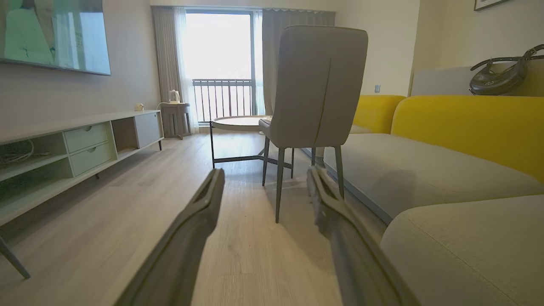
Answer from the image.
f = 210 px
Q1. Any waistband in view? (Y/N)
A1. N.

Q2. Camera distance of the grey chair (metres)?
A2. 0.9 m.

